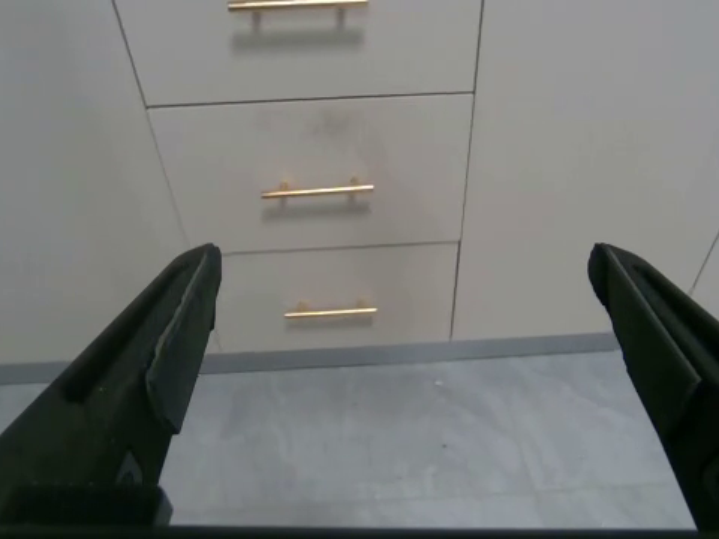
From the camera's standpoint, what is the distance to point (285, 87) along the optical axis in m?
0.620

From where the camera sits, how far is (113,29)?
0.569 m

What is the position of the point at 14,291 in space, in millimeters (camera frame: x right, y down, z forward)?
(-571, 36, 822)

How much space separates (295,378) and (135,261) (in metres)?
0.341

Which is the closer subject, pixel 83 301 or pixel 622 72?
pixel 622 72

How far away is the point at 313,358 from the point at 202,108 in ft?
1.646

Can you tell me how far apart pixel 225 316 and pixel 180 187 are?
26.4cm

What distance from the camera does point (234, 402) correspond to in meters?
0.878

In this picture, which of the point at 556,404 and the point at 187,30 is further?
the point at 556,404

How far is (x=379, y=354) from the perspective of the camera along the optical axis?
0.939 metres

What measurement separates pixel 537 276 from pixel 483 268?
108mm

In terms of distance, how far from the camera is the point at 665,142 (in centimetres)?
71.5

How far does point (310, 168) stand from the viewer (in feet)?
2.278

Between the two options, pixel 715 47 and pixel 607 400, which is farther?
pixel 607 400

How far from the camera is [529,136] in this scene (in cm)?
69.1

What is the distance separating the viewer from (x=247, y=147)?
0.669m

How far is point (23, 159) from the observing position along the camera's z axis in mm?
669

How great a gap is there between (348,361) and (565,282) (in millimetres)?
428

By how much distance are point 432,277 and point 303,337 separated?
27.0 centimetres

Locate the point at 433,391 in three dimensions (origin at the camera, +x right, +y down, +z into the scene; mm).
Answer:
(132, 216, 866)

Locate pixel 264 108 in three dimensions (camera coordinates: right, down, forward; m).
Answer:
(-0.123, -0.208, 0.637)
